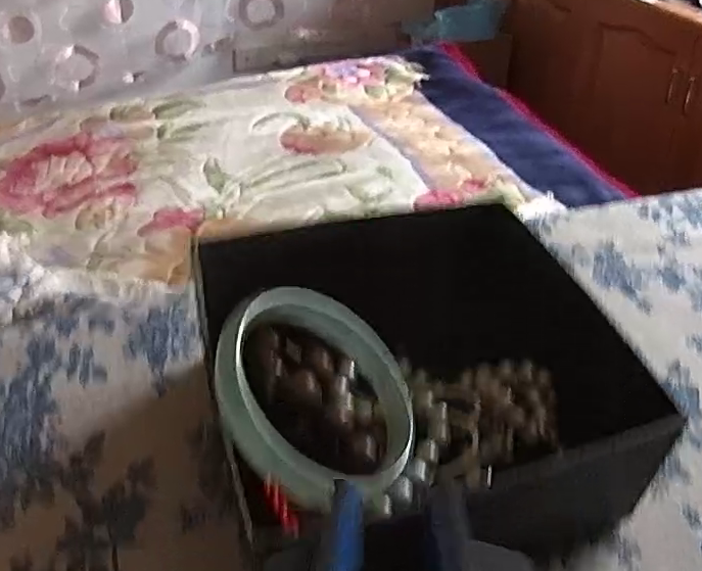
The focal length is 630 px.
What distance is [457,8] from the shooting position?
1.70m

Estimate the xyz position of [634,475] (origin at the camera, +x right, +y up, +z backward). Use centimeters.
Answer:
(8.3, -5.5, -16.6)

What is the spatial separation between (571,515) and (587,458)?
0.03 metres

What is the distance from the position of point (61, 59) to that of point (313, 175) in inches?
49.05

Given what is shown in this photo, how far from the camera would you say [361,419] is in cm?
20.2

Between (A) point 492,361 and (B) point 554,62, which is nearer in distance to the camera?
(A) point 492,361

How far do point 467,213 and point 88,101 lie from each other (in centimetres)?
191.2

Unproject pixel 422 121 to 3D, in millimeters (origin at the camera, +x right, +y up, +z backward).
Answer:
(133, 316, -1171)

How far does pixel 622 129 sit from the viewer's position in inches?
59.80

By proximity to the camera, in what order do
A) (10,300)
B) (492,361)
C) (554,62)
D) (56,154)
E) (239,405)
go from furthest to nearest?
(554,62)
(56,154)
(10,300)
(492,361)
(239,405)

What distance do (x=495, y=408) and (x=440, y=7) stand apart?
7.198 feet

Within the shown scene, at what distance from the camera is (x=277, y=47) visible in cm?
199.2

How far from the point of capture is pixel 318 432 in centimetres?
19.6

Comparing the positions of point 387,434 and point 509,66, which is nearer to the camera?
point 387,434

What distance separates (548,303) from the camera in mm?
221

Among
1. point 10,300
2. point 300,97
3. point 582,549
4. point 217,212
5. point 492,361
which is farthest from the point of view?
point 300,97

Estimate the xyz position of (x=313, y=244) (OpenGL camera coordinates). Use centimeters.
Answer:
(-1.4, 1.5, -23.3)

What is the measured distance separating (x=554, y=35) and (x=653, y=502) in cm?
172.8

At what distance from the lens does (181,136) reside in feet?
3.60

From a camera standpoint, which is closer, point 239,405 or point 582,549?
point 239,405

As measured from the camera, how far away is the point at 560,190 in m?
0.96

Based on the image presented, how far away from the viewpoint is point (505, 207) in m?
0.24

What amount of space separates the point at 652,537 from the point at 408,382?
104 millimetres
